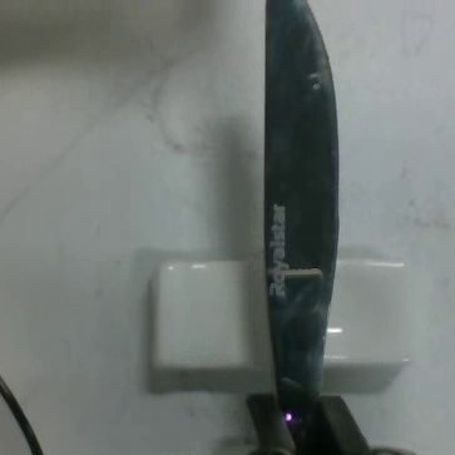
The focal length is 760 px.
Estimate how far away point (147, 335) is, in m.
0.220
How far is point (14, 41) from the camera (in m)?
0.232
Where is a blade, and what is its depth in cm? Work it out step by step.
Position in the image: (300, 93)
Opposite edges: (265, 209), (336, 209)
Size in pixels = 336 - 265 = 71 px
Actual size ≈ 1.7 cm
Distance = focal length · actual size / size in pixels = 760 · 1.7 / 71 = 18.2 cm
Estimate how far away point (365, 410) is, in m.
0.216
